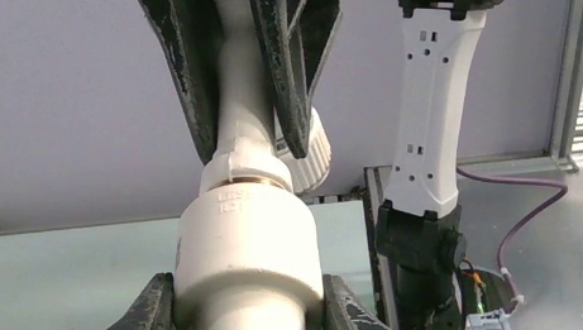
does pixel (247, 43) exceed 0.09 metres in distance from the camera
Yes

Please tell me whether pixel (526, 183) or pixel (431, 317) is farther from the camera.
pixel (526, 183)

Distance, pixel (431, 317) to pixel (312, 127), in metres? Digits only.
0.445

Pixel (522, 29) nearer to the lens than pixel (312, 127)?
No

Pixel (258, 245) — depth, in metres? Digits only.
0.122

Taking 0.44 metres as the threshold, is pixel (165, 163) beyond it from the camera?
Yes

